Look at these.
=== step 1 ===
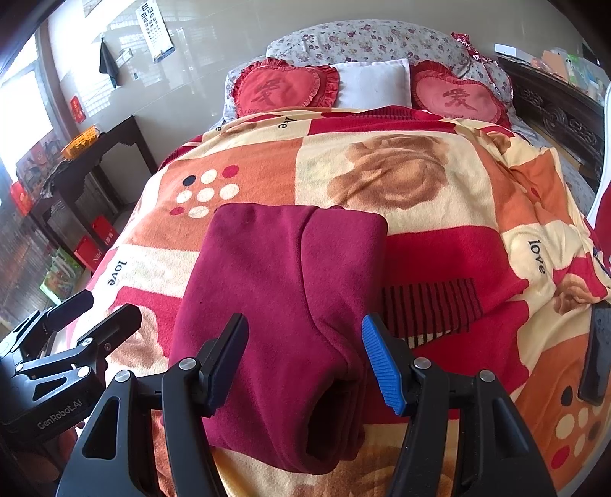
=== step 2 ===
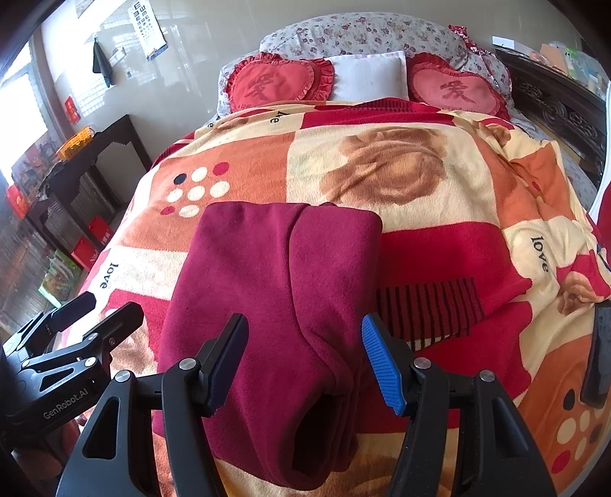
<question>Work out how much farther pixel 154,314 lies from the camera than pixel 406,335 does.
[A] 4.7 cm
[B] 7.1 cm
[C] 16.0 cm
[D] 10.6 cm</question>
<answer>[B]</answer>
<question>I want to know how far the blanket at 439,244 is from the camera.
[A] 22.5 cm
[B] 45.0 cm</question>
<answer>[A]</answer>
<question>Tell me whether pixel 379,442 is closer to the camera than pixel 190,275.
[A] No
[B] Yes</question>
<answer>[B]</answer>
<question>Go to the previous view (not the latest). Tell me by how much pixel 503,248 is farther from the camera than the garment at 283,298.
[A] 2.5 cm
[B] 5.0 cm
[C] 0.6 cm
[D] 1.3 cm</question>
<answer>[B]</answer>
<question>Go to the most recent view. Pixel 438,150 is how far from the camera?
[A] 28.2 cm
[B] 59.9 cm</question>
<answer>[A]</answer>
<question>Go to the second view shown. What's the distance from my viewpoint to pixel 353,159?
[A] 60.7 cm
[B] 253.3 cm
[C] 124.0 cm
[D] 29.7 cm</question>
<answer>[D]</answer>
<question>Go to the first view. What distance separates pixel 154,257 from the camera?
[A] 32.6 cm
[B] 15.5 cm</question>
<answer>[A]</answer>
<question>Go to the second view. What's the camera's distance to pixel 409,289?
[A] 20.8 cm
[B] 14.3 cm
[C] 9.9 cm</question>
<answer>[A]</answer>
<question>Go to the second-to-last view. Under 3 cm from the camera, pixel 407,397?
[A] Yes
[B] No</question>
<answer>[B]</answer>
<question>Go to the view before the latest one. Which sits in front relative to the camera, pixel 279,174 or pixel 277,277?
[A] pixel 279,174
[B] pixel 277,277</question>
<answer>[B]</answer>
